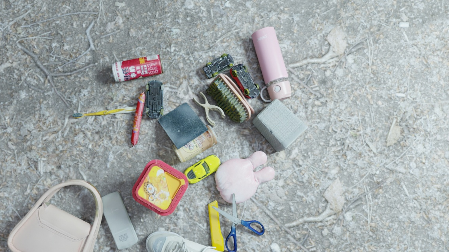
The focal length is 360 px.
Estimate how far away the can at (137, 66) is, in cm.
97.8
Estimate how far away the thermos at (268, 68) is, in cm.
100.1
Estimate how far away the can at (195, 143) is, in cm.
96.8
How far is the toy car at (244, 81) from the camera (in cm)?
100.1
